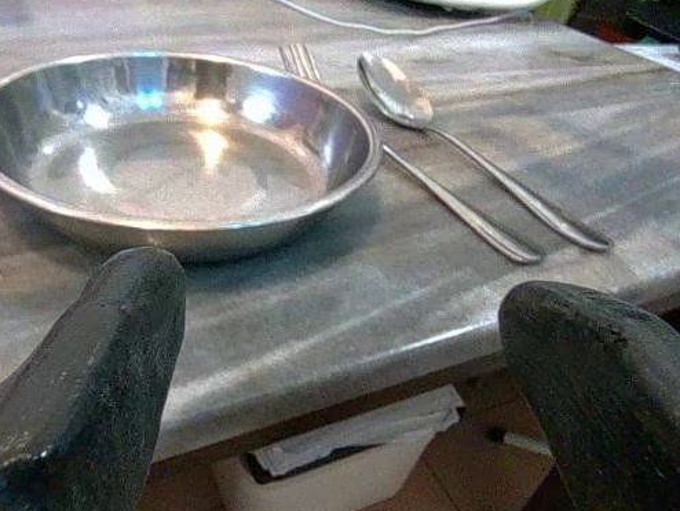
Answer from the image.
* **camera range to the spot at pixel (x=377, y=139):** 0.25 metres.
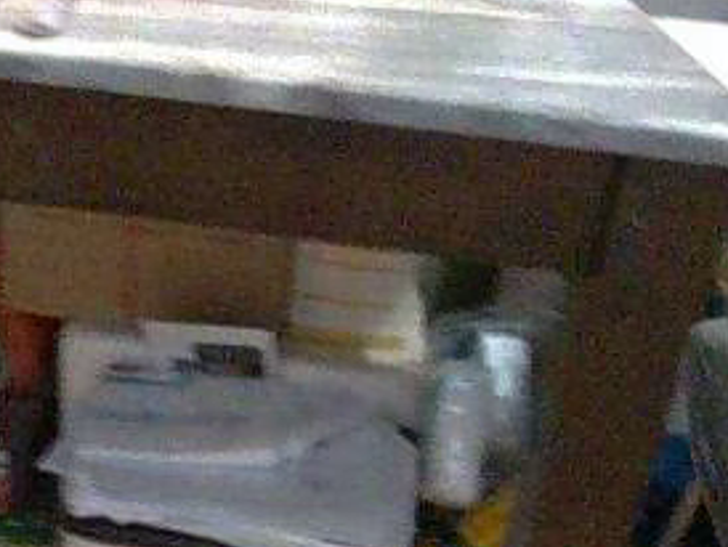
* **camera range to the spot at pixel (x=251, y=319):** 1.16 metres.
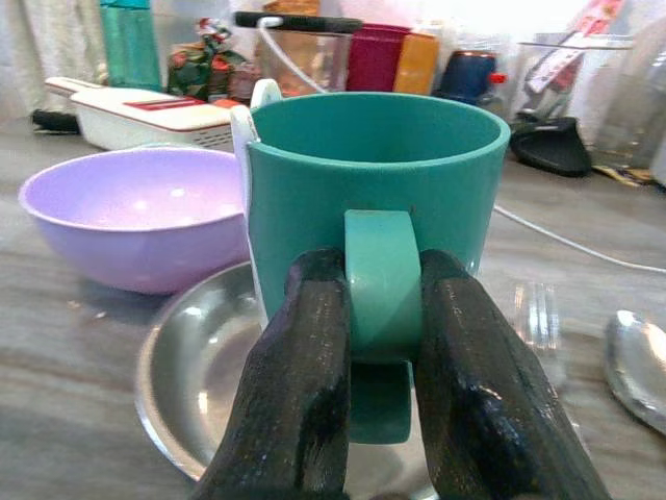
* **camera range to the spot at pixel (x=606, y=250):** 0.36 metres.
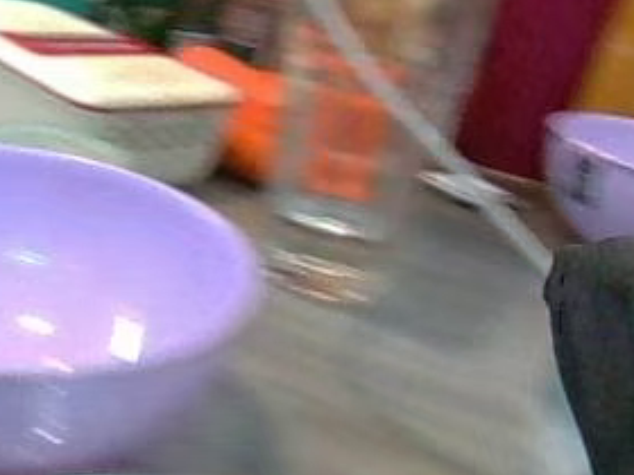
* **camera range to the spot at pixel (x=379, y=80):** 0.38 metres.
